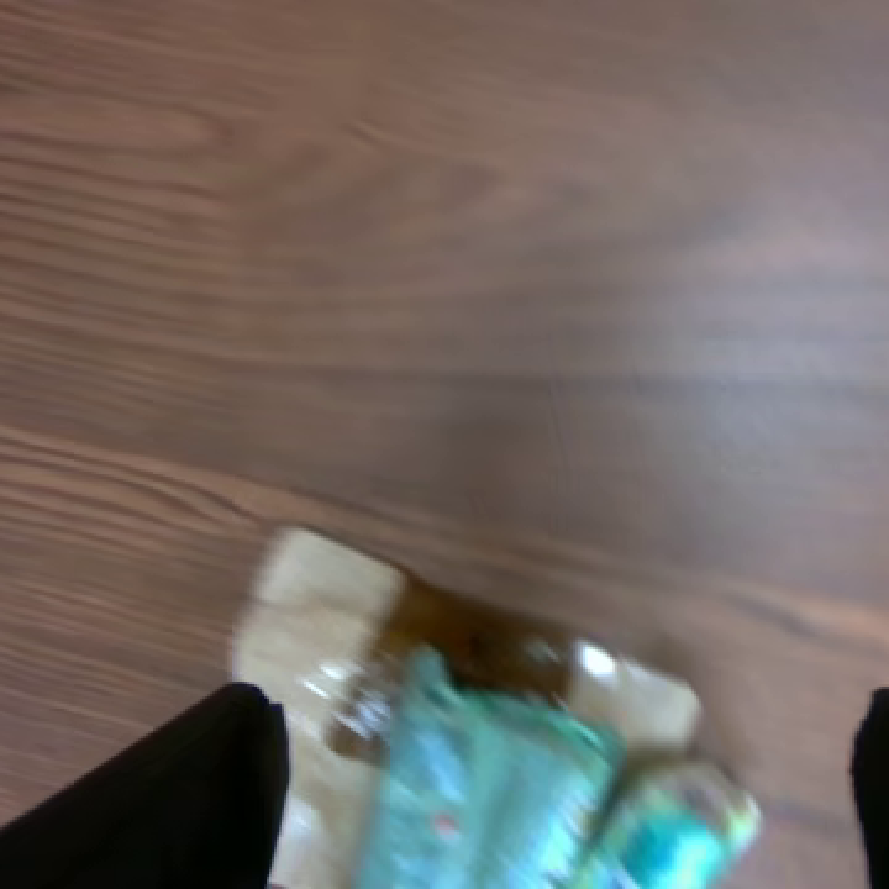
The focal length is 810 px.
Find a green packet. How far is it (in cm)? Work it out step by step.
Pixel: (502, 769)
Opposite edges: (386, 766), (593, 824)
Size in pixels = sqrt((593 - 386)**2 + (824 - 766)**2) = 215 px
Physical size ~ 6.7 cm
Distance from the camera = focal length * physical size / size in pixels = 810 * 6.7 / 215 = 25.2 cm
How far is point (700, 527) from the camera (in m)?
0.276
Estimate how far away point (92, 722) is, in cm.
29.4
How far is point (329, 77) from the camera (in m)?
0.276
